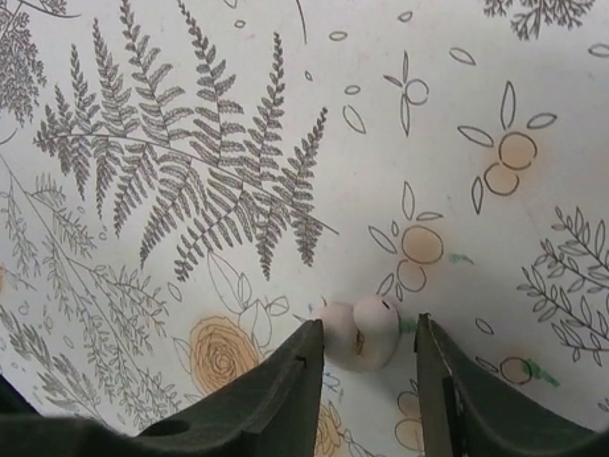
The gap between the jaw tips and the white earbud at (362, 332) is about 12 mm.
